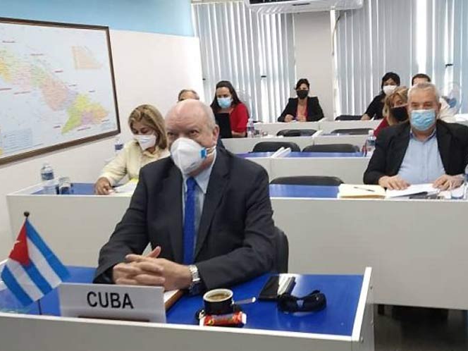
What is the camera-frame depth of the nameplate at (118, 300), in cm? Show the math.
Edge pixels: (59, 298), (164, 305)
True size parallel to the image plane ≈ 27.3 cm
Apparent size = √((164 - 59)² + (305 - 298)²) = 105 px
Focal length ≈ 520 px
Distance from the camera = focal length · true size / apparent size = 520 · 27.3 / 105 = 135.2 cm
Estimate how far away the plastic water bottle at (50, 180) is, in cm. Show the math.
Edge pixels: (45, 163), (52, 194)
True size parallel to the image plane ≈ 20.6 cm
Apparent size = √((52 - 45)² + (194 - 163)²) = 32 px
Distance from the camera = focal length · true size / apparent size = 520 · 20.6 / 32 = 334.8 cm
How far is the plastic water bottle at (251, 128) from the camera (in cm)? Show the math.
Edge pixels: (251, 118), (250, 137)
True size parallel to the image plane ≈ 18.8 cm
Apparent size = √((251 - 250)² + (137 - 118)²) = 19 px
Distance from the camera = focal length · true size / apparent size = 520 · 18.8 / 19 = 514.5 cm
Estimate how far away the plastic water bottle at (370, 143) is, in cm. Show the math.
Edge pixels: (372, 130), (368, 156)
True size parallel to the image plane ≈ 21.2 cm
Apparent size = √((372 - 368)² + (156 - 130)²) = 26 px
Distance from the camera = focal length · true size / apparent size = 520 · 21.2 / 26 = 424.0 cm
